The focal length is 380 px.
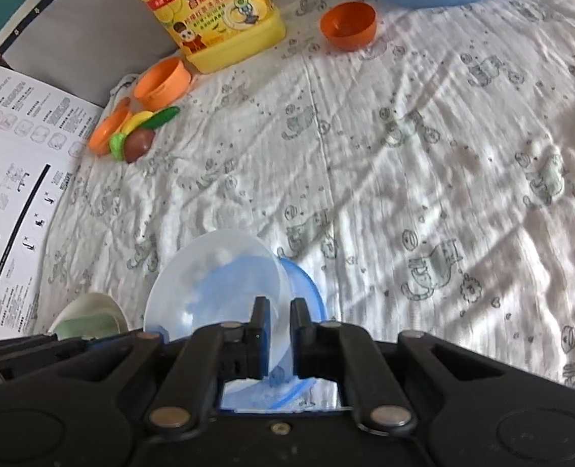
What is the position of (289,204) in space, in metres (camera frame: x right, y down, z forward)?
(0.002, -0.025, 0.319)

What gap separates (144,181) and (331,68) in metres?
0.265

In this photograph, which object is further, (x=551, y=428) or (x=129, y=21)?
(x=129, y=21)

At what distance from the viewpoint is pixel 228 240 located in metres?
0.178

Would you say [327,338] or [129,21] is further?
[129,21]

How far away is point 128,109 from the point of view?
55.5cm

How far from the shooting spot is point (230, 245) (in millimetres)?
177

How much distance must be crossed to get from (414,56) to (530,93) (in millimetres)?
131

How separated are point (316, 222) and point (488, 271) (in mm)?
137

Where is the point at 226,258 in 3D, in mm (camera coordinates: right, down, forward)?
(-29, 12, 178)

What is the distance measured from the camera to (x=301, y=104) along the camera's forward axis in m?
0.381

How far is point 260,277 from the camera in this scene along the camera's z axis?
0.167 m

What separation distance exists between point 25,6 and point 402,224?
0.825 m

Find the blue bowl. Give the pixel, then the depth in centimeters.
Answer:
(307, 287), 21.0 centimeters

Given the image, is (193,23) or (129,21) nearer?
(193,23)

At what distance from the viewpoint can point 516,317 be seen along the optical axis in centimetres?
19.1

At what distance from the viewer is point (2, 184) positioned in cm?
53.6

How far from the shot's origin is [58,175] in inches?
23.90
